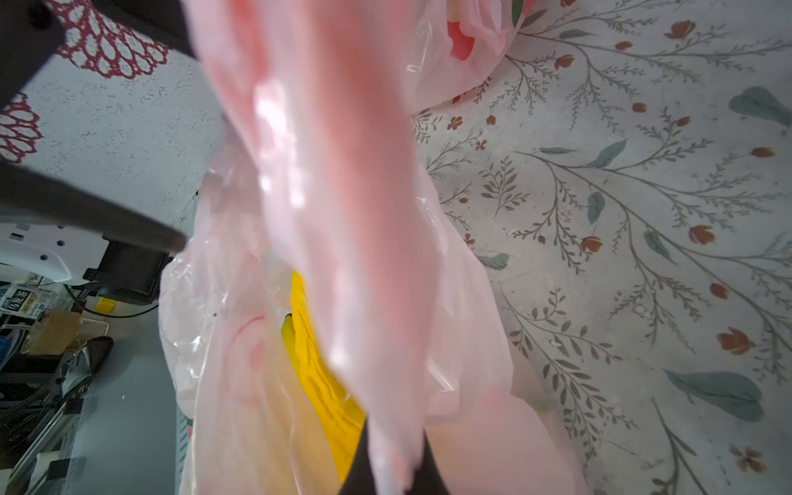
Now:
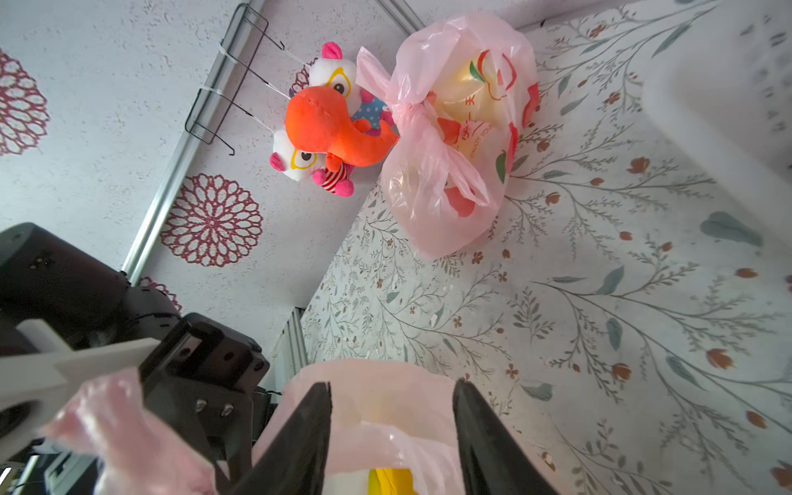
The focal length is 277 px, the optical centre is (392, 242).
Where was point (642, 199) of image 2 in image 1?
[671, 68]
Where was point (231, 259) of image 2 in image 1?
[123, 71]
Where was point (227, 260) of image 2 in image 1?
[116, 70]
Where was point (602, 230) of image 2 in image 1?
[613, 100]
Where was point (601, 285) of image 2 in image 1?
[594, 158]
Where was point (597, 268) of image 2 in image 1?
[595, 141]
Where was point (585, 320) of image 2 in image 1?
[566, 193]
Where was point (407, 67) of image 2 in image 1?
out of view
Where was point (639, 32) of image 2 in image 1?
out of view
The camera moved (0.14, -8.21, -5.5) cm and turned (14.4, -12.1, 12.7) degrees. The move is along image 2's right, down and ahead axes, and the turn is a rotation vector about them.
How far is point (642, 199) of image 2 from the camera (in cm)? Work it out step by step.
In image 1: (671, 68)
Lens distortion: small, but non-square pixels can throw off triangulation
Estimated depth: about 24.2 cm
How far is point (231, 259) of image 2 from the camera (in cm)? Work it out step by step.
In image 1: (123, 71)
Lens distortion: small, but non-square pixels can throw off triangulation
Estimated depth: about 68.2 cm
